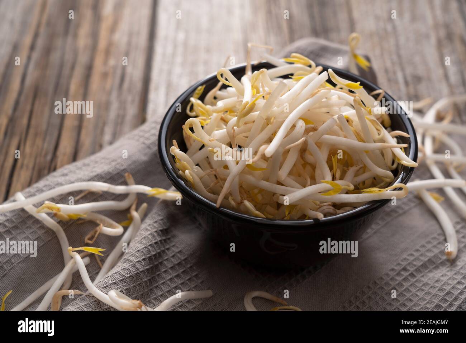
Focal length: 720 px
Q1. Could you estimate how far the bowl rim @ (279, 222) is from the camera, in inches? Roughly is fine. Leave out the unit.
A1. 13

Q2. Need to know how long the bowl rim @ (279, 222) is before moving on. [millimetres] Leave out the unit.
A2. 117

